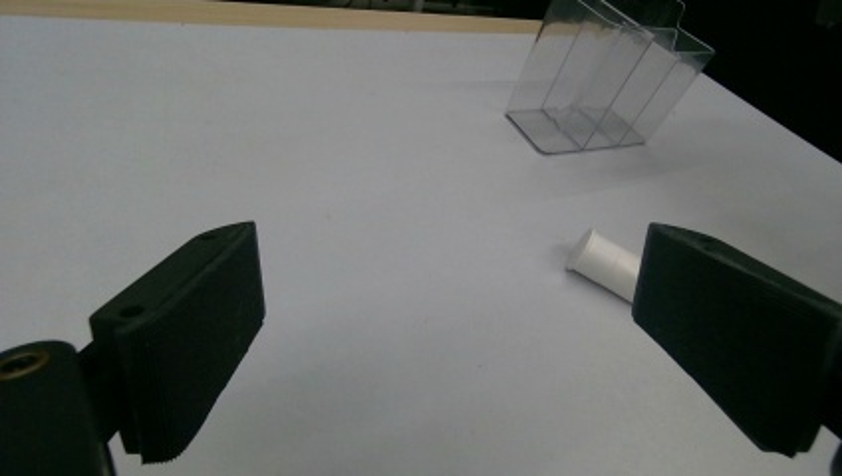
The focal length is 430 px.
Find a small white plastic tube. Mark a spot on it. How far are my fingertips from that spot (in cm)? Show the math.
Where the fingertips would meet: at (459, 245), depth: about 11.2 cm
Small white plastic tube: at (600, 260), depth: about 23.9 cm
Ahead = object depth - fingertip depth = 23.9 - 11.2 = 12.7 cm
Right of the fingertips: about 9.0 cm
Down from the fingertips: about 1.1 cm
Straight-line distance = sqrt(ahead^2 + right^2 + down^2) = sqrt(12.7^2 + 9.0^2 + 1.1^2) = 15.6 cm
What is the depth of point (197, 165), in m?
0.24
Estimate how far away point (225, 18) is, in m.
0.40
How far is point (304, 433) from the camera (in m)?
0.16
